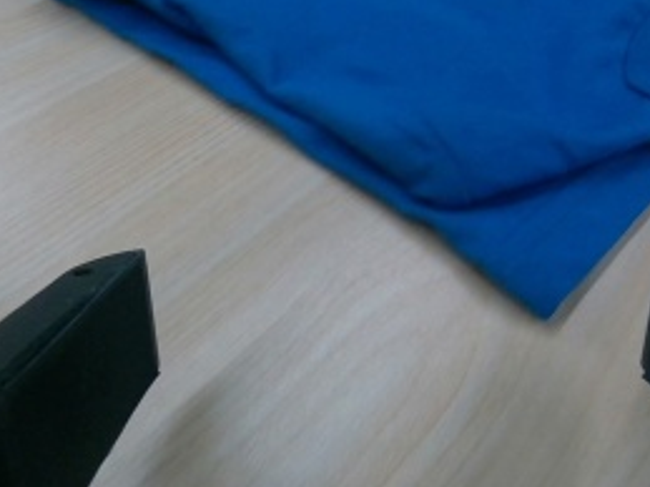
Answer this for the image: pixel (503, 252) closer to the camera than pixel (425, 455)?
=> no
i need the depth for pixel (249, 315)
=> Close to 0.124 meters.
Tell me the distance from the viewpoint to pixel (229, 415).
=> I'd say 0.111 meters.
Please determine whether pixel (169, 470) is closer to the camera than pixel (435, 156).
=> yes
distance camera pixel (450, 352)
=> Estimated at 0.117 meters.
From pixel (249, 315), how far is pixel (503, 252)?
=> I get 0.062 meters.
